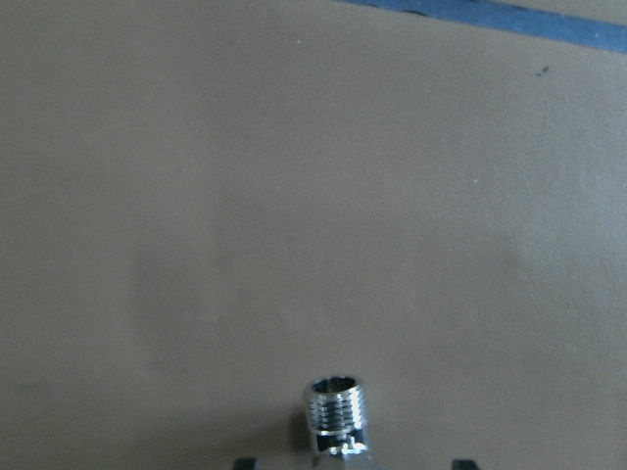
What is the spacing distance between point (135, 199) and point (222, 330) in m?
0.060

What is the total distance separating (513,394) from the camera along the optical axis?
0.177m

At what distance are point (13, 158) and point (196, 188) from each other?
0.070 metres

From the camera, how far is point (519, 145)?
0.173 m

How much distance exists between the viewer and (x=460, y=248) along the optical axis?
0.174 metres

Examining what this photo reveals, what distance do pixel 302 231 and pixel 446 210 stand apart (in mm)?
56

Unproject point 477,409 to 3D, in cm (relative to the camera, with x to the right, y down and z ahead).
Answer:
(6.4, 6.9, 17.7)

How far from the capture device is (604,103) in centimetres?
17.3

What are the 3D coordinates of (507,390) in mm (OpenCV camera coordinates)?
(76, 61, 177)

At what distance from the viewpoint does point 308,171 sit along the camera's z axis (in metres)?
0.172

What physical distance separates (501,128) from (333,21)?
7.5cm

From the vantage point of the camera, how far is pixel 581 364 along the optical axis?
6.97 inches

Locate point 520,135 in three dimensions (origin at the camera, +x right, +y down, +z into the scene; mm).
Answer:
(79, -37, 173)

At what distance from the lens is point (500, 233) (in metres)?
0.174

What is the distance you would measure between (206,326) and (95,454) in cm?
6.7

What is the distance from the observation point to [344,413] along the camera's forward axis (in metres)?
0.142

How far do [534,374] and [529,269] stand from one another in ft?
0.136

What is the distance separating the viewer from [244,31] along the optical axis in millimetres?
170
